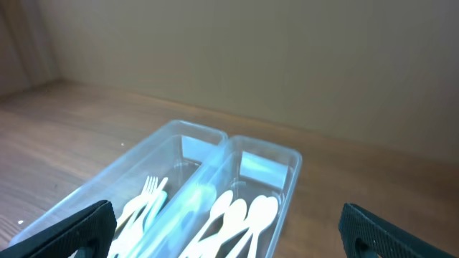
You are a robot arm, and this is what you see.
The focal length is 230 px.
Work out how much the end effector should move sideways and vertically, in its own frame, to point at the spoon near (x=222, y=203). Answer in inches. 0.4 to the left and 8.5 down
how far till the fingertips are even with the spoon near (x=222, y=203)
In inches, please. 9.4
